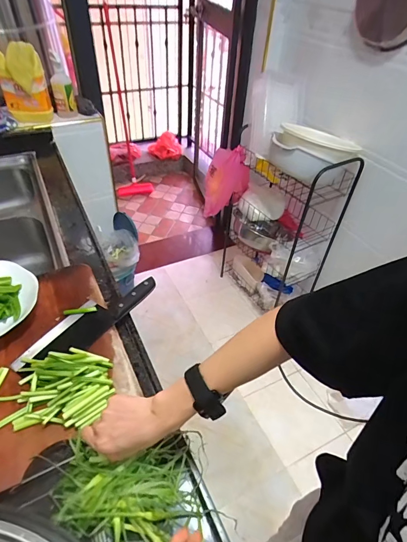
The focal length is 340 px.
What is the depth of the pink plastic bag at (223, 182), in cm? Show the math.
Edges: (220, 148), (216, 214)
True size across the line of sight: about 30.9 cm
Apparent size = sqrt((220 - 216)^2 + (214 - 148)^2) = 66 px
Distance = focal length * true size / apparent size = 340 * 30.9 / 66 = 159.2 cm
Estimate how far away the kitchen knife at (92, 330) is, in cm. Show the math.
Edges: (11, 368), (153, 279)
True size across the line of sight: about 31.8 cm
Apparent size = sqrt((153 - 11)^2 + (368 - 279)^2) = 168 px
Distance = focal length * true size / apparent size = 340 * 31.8 / 168 = 64.4 cm
